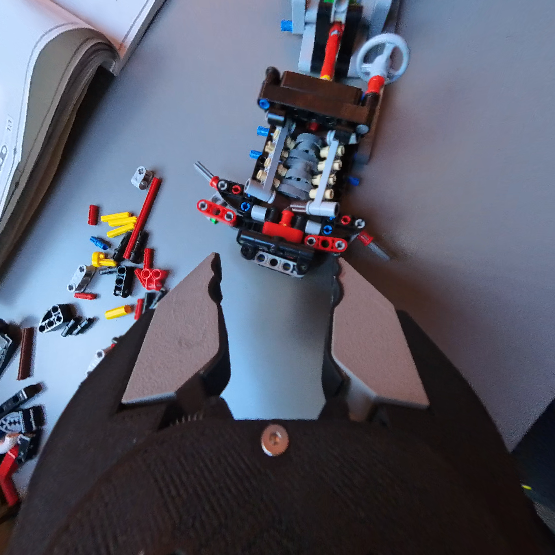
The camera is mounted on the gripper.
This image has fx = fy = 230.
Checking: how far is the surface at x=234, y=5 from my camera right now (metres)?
0.169m

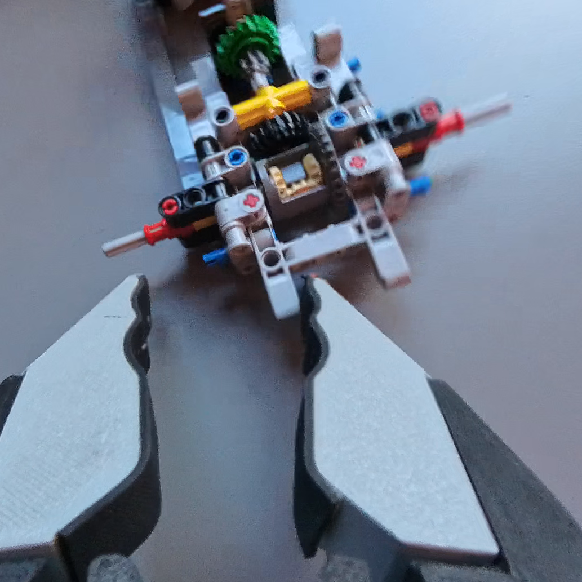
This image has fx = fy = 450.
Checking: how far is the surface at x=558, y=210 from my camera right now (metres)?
0.160m

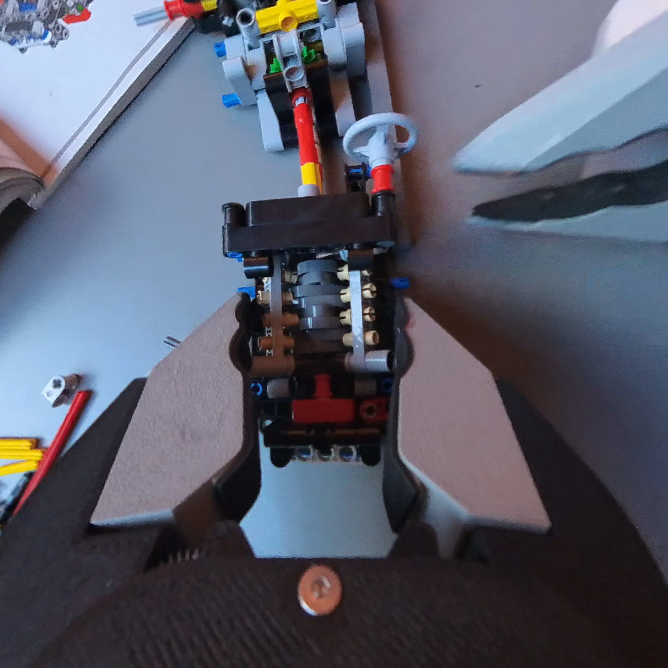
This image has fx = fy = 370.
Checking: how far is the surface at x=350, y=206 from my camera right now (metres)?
0.115m

